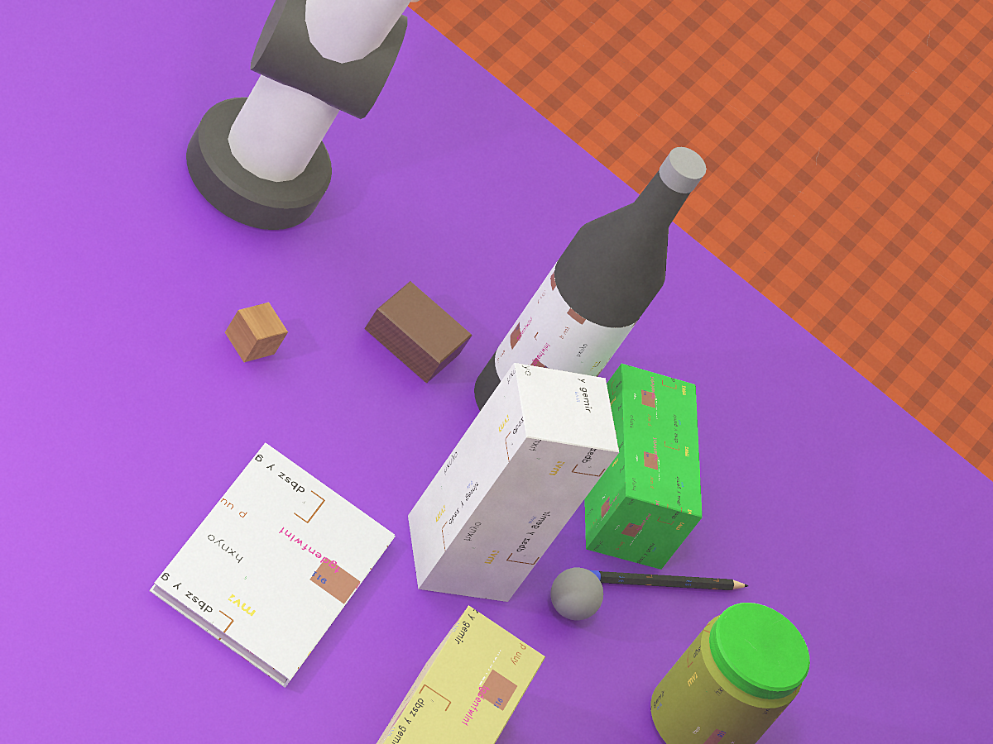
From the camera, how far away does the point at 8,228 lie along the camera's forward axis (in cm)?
294.3

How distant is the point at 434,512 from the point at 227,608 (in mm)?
187

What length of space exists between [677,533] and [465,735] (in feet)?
1.065

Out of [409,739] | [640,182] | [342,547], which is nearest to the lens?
[409,739]

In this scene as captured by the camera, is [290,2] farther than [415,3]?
No

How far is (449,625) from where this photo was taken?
288.7 cm

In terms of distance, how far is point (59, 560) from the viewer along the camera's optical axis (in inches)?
109.10

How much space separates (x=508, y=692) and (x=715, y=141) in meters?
1.880

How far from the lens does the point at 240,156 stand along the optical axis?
3.034 metres

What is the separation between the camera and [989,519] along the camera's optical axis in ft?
10.500

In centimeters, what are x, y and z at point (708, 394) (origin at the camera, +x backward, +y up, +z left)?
(-315.1, -1.8, -17.2)

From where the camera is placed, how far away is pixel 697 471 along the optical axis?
298.7 centimetres

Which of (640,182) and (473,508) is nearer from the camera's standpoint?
(473,508)

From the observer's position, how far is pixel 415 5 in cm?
448.7

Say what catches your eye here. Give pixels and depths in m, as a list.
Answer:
- book [273, 565]: 2.837 m
- jar [731, 679]: 2.833 m

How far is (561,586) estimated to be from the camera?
2917 millimetres

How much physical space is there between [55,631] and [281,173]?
474mm

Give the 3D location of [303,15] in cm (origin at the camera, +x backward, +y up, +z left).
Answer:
(-292.4, 26.8, 14.5)
